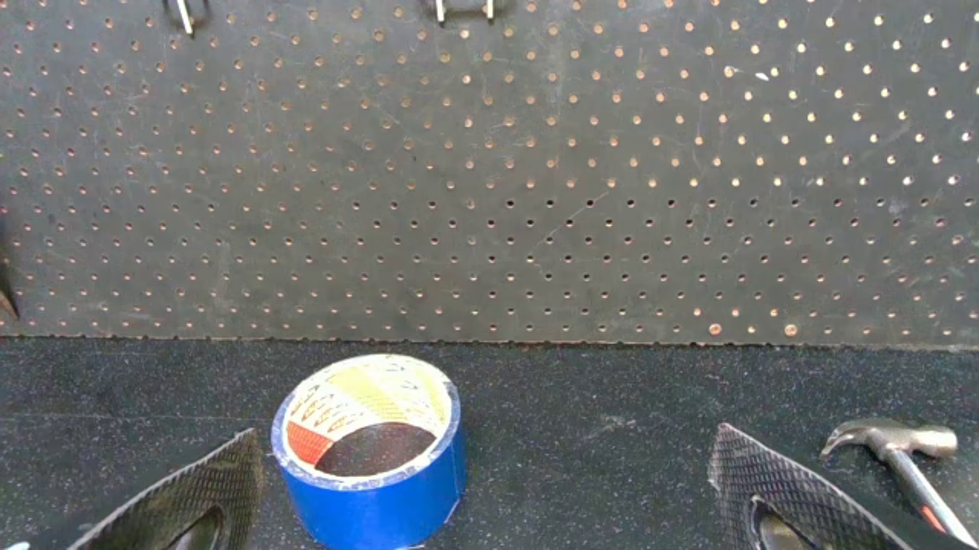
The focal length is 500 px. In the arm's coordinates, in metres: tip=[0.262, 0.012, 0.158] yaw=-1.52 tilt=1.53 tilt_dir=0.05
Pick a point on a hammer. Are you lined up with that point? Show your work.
Hammer: at (903, 457)
Spot straight below the gripper: below the picture
Offset right in the picture ≈ 0.207 m
Offset up in the picture ≈ 0.108 m
Picture right, in the arm's axes = (cos(yaw), sin(yaw)) = (cos(-1.52), sin(-1.52)) = (0.051, -0.999)
Picture up, in the arm's axes = (-sin(yaw), cos(yaw)) = (0.999, 0.051)
Move = offset right * picture right + offset up * picture up = 0.207 * (0.051, -0.999) + 0.108 * (0.999, 0.051) = (0.118, -0.201) m
Goal = tip + move = (0.262, 0.012) + (0.118, -0.201) = (0.380, -0.189) m
Length of the move = sqrt(0.118^2 + (-0.201)^2) = 0.233 m
Lined up (within 0.02 m)? 0.233 >= 0.02, so no
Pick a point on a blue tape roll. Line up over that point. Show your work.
Blue tape roll: at (370, 449)
Spot straight below the gripper: below the picture
Offset right in the picture ≈ -0.075 m
Offset up in the picture ≈ 0.128 m
Picture right, in the arm's axes = (cos(yaw), sin(yaw)) = (cos(-1.52), sin(-1.52)) = (0.051, -0.999)
Picture up, in the arm's axes = (-sin(yaw), cos(yaw)) = (0.999, 0.051)
Move = offset right * picture right + offset up * picture up = -0.075 * (0.051, -0.999) + 0.128 * (0.999, 0.051) = (0.124, 0.081) m
Goal = tip + move = (0.262, 0.012) + (0.124, 0.081) = (0.386, 0.093) m
Length of the move = sqrt(0.124^2 + 0.081^2) = 0.148 m
Already lined up (within 0.02 m)? 0.148 >= 0.02, so no
